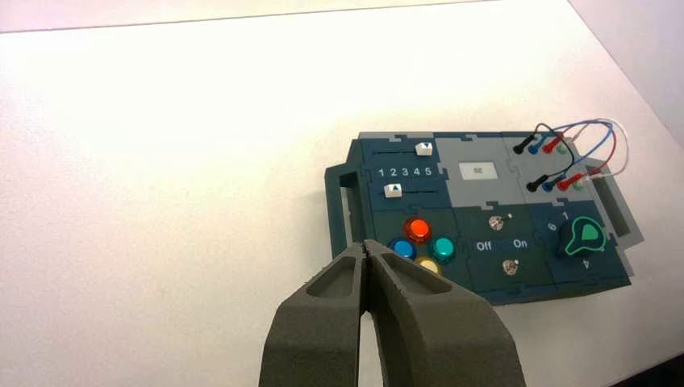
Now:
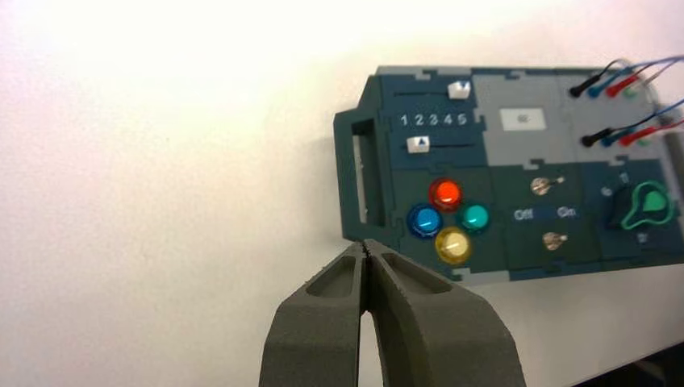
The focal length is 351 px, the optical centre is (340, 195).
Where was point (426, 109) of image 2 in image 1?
[398, 163]
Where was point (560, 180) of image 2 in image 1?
[509, 216]
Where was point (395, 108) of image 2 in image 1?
[374, 163]
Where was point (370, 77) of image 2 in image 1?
[353, 141]
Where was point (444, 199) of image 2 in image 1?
[416, 234]
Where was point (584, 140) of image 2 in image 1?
[529, 186]
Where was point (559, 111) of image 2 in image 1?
[507, 164]
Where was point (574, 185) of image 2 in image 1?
[525, 221]
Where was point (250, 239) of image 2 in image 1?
[254, 277]
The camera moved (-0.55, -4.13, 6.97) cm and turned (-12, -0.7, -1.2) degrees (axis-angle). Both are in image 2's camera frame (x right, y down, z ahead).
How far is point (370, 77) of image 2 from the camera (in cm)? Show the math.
Match in image 1: (353, 141)
Lens distortion: small
Corrected for the turn = (353, 141) rotated by (12, 0.7, 1.2) degrees = (360, 62)
Disparity in y = 62 - 77 = -15 px
Pixels from centre = 62 - 195 = -133 px
Depth = (focal length · move down - pixels from centre · move ahead) / disparity = (351 · (-4.13) - (-133) · 6.97) / (-15) = (-1449.63 - (-927.01)) / (-15) = -522.62 / (-15) = 34.8 cm
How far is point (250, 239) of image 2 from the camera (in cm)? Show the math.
Match in image 1: (254, 277)
Lens distortion: small
Corrected for the turn = (254, 277) rotated by (12, 0.7, 1.2) degrees = (260, 200)
Disparity in y = 200 - 239 = -39 px
Pixels from centre = 200 - 195 = 5 px
Depth = (focal length · move down - pixels from centre · move ahead) / disparity = (351 · (-4.13) - 5 · 6.97) / (-39) = (-1449.63 - 34.85) / (-39) = -1484.48 / (-39) = 38.1 cm
